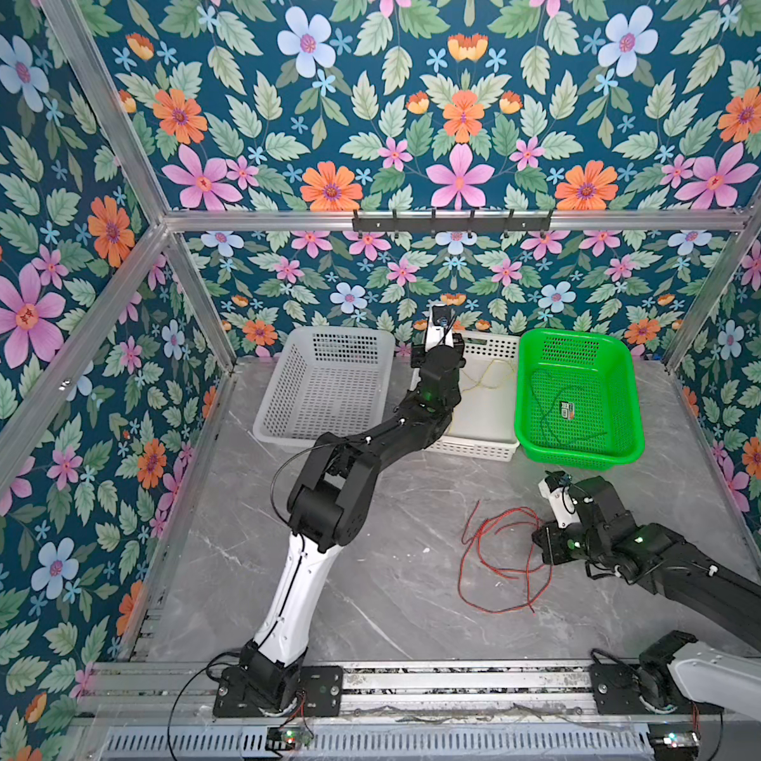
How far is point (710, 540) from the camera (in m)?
0.922
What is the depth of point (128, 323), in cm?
87.2
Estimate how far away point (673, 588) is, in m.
0.566
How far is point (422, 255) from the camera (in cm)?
103.0
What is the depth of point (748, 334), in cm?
97.7
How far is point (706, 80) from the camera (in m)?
0.767
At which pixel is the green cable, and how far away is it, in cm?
(545, 418), 109.4 cm
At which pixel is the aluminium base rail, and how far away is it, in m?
(109, 693), 0.767 m
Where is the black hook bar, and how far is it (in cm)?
(471, 223), 93.2 cm
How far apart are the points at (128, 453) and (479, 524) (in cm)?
69.0
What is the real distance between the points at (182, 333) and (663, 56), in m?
1.065
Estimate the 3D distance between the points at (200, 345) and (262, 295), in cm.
20.8
